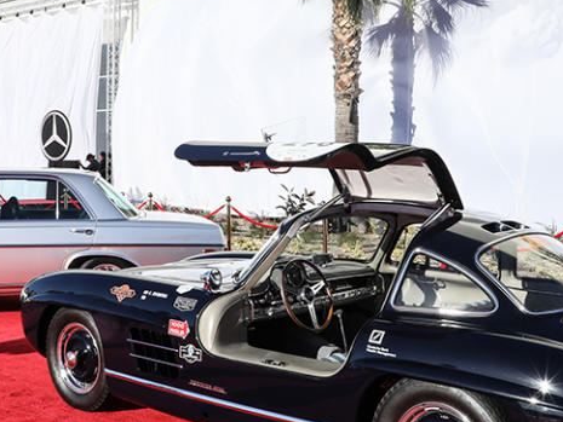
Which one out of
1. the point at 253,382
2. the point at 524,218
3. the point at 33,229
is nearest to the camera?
the point at 253,382

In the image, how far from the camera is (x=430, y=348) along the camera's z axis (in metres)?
3.14

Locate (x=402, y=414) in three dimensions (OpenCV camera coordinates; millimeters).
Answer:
(497, 839, 3219)

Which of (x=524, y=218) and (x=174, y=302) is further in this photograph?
(x=524, y=218)

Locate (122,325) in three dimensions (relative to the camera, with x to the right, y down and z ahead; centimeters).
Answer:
(-88, 63, 417)

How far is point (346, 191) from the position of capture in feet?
14.3

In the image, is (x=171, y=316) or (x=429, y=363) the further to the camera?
(x=171, y=316)

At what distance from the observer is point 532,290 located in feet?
11.0

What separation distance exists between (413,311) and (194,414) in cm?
128

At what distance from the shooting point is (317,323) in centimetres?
426

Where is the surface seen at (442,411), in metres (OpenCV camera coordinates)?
(0.64, 0.80, 3.11)

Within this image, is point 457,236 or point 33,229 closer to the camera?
point 457,236

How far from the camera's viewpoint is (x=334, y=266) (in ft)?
15.2

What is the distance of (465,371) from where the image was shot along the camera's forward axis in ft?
9.87

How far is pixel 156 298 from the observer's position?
4.11 m

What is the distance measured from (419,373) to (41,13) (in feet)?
66.2

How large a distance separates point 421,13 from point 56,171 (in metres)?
9.64

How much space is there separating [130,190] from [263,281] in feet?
49.8

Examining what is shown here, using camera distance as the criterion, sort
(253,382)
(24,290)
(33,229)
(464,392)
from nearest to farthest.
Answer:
(464,392) → (253,382) → (24,290) → (33,229)

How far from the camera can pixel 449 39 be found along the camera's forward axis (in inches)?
562

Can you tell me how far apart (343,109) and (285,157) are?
10.9m

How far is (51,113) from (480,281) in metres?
18.6

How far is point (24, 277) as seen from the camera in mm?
6635
